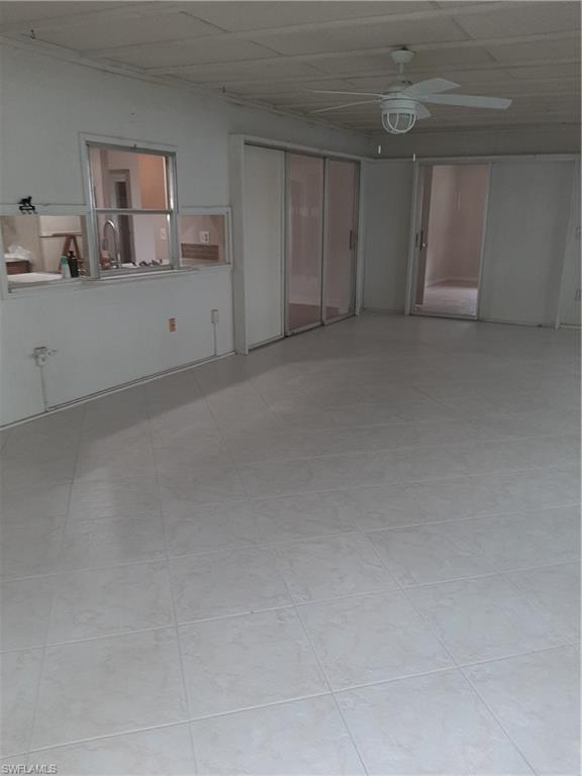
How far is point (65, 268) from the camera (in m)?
4.212
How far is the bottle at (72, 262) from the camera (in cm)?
428.8
